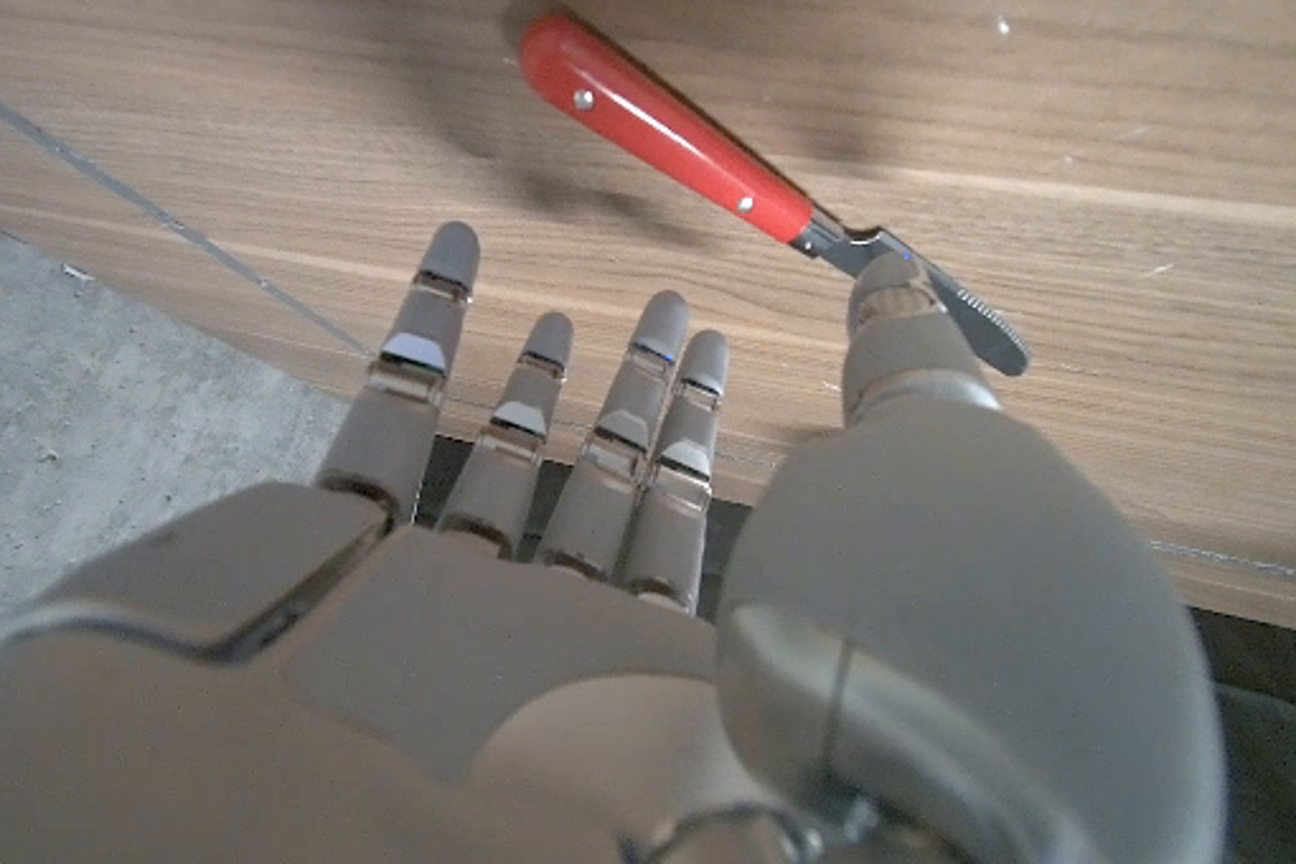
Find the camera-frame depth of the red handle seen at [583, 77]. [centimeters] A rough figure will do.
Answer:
13 centimeters.
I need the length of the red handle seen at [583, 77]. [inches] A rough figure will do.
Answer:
3 inches.
